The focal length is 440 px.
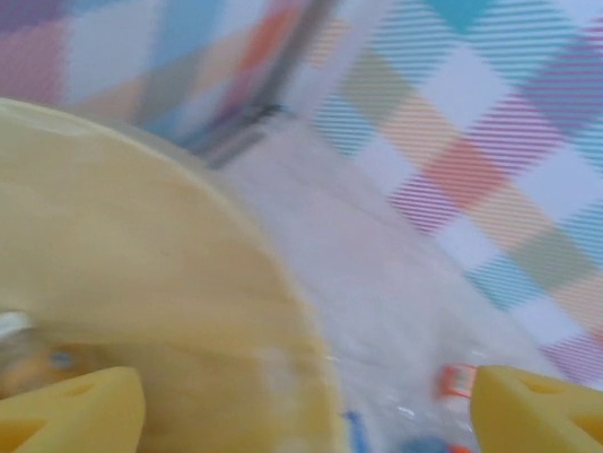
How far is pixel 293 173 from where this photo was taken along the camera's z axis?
0.644 metres

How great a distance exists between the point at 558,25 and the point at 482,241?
0.309 metres

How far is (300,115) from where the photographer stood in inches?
27.93

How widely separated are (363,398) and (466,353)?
19.9 centimetres

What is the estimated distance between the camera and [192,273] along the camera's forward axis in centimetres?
24.7

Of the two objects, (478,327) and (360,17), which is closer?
(360,17)

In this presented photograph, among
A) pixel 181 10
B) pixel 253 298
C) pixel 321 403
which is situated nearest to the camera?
pixel 321 403

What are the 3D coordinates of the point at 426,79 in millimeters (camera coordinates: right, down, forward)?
(162, -191, 572)

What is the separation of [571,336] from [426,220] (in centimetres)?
28.1

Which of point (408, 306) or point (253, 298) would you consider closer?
point (253, 298)

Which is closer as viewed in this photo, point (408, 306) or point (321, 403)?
point (321, 403)

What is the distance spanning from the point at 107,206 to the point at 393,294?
467 mm

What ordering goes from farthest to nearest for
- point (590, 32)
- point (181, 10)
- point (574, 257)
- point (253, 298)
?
point (574, 257), point (590, 32), point (181, 10), point (253, 298)

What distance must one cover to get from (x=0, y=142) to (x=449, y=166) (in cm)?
55.4

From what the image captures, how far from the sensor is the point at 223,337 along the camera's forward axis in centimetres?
24.7

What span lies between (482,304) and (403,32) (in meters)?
0.426

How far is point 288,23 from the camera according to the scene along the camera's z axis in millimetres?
583

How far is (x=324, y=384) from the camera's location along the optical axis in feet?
0.617

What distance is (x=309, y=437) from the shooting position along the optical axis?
0.188 meters

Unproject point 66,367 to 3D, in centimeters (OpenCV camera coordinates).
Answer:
(-16.5, 9.9, 31.1)

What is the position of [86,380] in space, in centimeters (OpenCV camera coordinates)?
(-4.0, 2.9, 8.3)

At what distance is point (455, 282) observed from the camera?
2.272 feet

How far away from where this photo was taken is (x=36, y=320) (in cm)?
30.7
